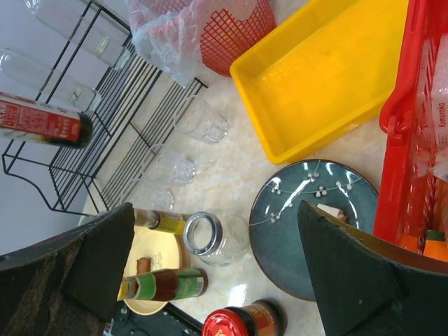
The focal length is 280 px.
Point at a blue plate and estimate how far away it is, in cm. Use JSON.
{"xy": [325, 182], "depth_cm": 43.4}
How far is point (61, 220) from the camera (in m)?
0.860
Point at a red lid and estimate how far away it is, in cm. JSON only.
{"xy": [222, 322], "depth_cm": 33.7}
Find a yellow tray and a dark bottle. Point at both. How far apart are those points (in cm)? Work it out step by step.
Yellow tray: at (319, 76), depth ≈ 50.3 cm
Dark bottle: at (26, 120), depth ≈ 39.6 cm
Difference across the image ≈ 47.5 cm
Depth difference = 50.3 − 39.6 = 10.7 cm
Straight-line distance = √(difference across the image² + depth difference²) = √(47.5² + 10.7²) = 48.7 cm
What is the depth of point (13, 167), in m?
0.740
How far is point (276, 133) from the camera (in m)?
0.510
